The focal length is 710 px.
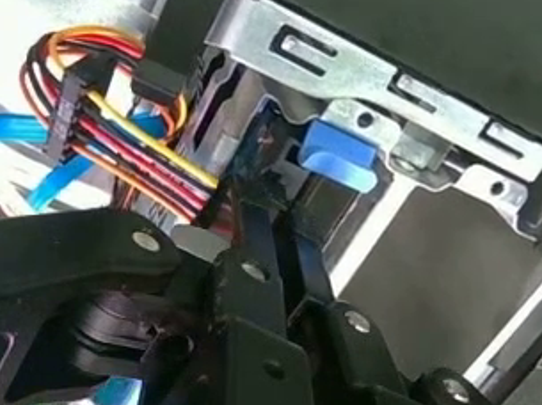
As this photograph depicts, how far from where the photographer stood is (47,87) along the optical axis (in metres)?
0.160

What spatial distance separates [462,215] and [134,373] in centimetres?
15.5

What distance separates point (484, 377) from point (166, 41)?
11.2 centimetres

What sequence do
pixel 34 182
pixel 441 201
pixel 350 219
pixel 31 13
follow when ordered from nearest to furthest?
pixel 350 219 → pixel 441 201 → pixel 31 13 → pixel 34 182

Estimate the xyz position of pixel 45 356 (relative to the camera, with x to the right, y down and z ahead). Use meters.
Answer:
(-0.034, 0.023, 0.101)

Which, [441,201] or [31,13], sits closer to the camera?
[441,201]

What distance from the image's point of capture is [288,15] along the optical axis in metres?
0.128

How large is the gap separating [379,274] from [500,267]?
0.282 feet

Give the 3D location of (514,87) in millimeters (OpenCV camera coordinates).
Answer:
(44, -21, 136)

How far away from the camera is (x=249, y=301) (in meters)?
0.109

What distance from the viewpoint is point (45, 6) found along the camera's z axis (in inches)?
11.13

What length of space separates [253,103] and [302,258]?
40 mm

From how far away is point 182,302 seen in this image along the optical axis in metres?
0.111

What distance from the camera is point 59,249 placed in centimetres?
9.6

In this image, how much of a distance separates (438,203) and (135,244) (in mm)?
168

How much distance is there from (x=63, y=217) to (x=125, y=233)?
0.011 m

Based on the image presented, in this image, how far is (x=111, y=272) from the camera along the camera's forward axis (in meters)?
0.101

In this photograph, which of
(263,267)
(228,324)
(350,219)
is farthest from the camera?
(350,219)

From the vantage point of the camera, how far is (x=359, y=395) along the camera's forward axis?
10.3 centimetres

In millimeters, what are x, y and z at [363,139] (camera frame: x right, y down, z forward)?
(19, -13, 154)

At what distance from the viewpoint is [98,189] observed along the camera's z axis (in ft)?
1.038

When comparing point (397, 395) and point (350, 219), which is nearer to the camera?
point (397, 395)

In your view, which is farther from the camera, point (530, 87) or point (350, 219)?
point (350, 219)
